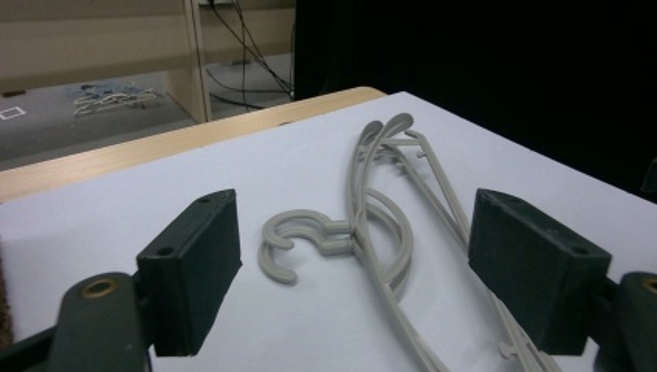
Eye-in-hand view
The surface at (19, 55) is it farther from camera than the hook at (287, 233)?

Yep

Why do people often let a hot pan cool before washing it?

Sudden cold water can warp a hot pan, and letting it cool also helps avoid burns.

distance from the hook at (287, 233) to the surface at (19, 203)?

Approx. 25.8 centimeters

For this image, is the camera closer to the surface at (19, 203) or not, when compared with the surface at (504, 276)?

Nope

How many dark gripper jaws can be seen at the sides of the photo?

Two jaws

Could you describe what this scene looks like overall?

Grey plastic clothes hangers lie on a white surface with a light wooden edge, between the dark jaws of a gripper. Behind them, cables hang down and a bundle of cords sits on a grey floor near some wooden furniture. The upper right of the view is very dark.

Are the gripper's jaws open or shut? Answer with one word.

Open

